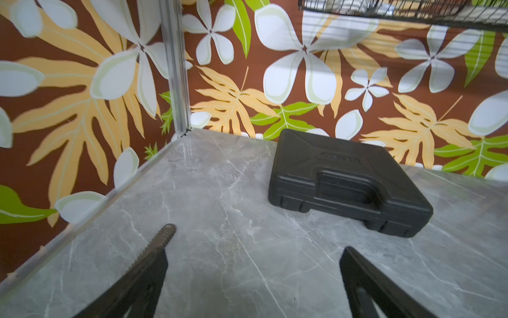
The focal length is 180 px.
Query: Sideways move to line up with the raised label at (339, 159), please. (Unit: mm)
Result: Roughly 159 millimeters to the right for the raised label at (339, 159).
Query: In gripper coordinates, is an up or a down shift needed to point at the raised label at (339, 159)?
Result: In the tool frame, the vertical direction toward the raised label at (339, 159) is down.
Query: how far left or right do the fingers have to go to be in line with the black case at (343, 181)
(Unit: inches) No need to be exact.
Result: 6 inches to the right to line up with the black case at (343, 181).
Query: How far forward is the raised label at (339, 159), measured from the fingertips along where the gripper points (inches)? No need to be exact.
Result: About 9 inches along the axis.
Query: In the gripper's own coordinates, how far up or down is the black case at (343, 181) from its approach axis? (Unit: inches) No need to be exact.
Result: For the arm to point straight at the black case at (343, 181), its up/down shift in the tool frame is 3 inches down.
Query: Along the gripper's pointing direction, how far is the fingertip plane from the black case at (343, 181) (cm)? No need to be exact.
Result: 18 centimeters along the approach axis.
